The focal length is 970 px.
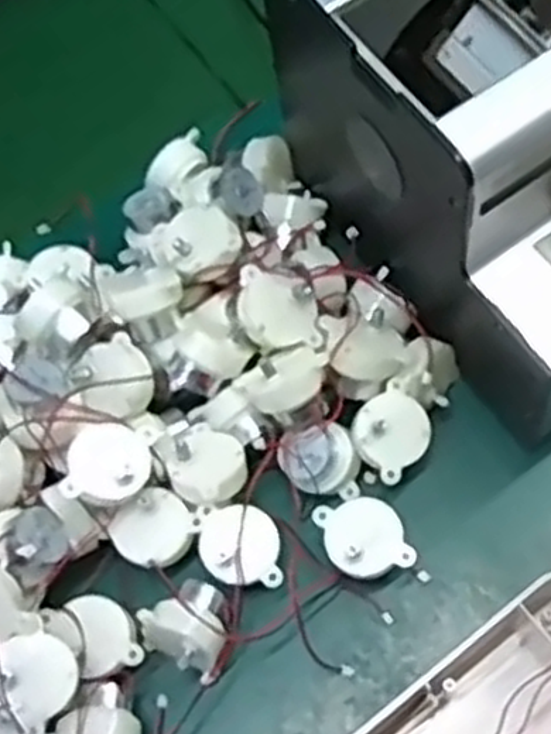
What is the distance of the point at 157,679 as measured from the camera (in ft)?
1.32

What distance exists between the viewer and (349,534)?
394 millimetres

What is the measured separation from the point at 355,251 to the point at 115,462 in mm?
146

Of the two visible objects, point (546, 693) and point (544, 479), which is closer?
point (546, 693)

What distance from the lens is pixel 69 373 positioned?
422 millimetres

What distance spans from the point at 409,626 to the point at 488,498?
0.07 m

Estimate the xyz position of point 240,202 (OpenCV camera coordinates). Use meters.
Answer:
(-0.015, -0.075, 0.457)

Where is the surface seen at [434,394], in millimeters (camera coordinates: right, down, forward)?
(71, 12, 424)

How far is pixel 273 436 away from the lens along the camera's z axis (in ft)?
1.36

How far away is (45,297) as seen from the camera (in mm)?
424

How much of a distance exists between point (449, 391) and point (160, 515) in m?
0.14

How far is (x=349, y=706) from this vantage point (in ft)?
1.27

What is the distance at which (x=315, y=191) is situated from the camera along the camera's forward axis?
462 mm

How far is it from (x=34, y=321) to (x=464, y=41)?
0.21m

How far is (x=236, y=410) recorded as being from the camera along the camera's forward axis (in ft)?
1.39

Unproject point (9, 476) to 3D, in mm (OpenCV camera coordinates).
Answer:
(-107, 45, 405)

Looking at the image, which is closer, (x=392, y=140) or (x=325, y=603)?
(x=392, y=140)

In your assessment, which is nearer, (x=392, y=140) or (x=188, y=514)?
(x=392, y=140)

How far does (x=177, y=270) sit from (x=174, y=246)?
0.035ft

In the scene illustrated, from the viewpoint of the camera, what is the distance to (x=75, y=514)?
16.21 inches

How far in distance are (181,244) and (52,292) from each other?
0.06 m
